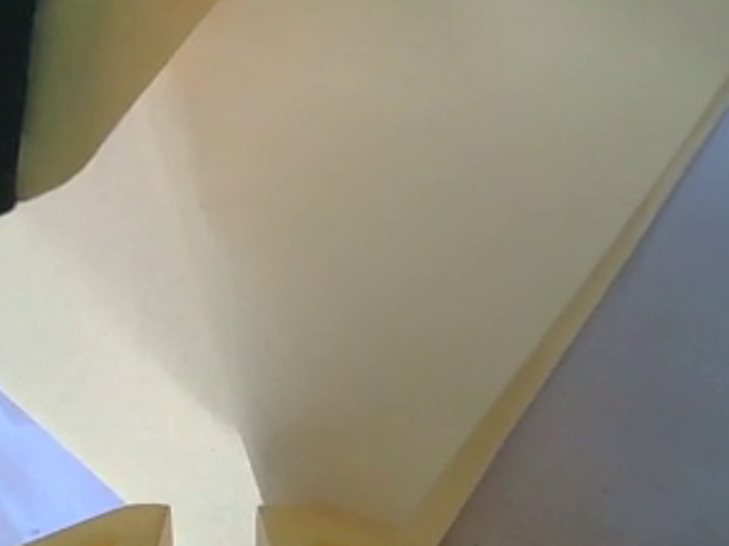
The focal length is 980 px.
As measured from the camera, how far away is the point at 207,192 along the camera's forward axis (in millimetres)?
101

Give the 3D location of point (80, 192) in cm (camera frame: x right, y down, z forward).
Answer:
(-3.2, -0.9, 10.8)

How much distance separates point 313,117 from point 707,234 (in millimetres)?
36

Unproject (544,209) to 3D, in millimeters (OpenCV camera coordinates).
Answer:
(15, -6, 87)

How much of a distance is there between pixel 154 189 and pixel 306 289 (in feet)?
0.066

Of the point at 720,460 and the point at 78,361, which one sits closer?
the point at 720,460

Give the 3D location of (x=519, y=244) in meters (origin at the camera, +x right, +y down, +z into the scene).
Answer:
(0.013, -0.003, 0.089)

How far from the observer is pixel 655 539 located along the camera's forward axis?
0.092m

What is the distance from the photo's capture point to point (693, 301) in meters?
0.084

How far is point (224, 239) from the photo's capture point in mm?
102

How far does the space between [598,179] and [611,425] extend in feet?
0.072

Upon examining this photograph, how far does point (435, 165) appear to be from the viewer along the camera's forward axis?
9.0 centimetres

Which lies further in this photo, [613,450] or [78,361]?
[78,361]

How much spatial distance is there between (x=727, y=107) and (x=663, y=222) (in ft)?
0.034

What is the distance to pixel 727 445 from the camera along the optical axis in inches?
3.43

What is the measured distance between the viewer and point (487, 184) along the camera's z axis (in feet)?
0.290

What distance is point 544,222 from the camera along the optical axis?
3.44 inches

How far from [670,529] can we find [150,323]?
56 mm

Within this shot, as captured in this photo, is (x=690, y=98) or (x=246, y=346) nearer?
(x=690, y=98)

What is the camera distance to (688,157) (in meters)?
0.081
